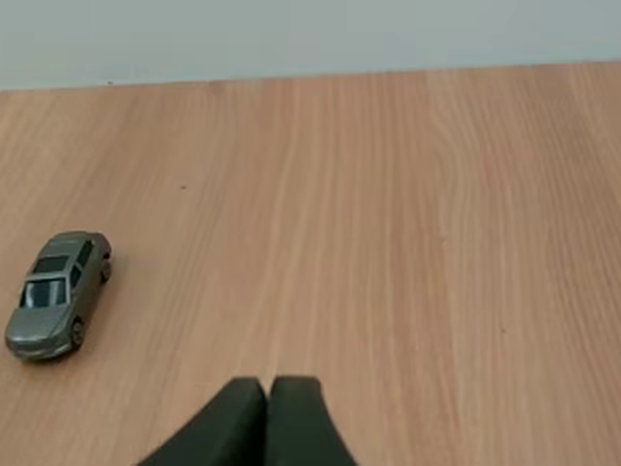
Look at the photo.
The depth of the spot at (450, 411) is 0.269m.
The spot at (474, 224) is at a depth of 0.349m.
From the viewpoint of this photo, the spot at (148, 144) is 0.434m away.
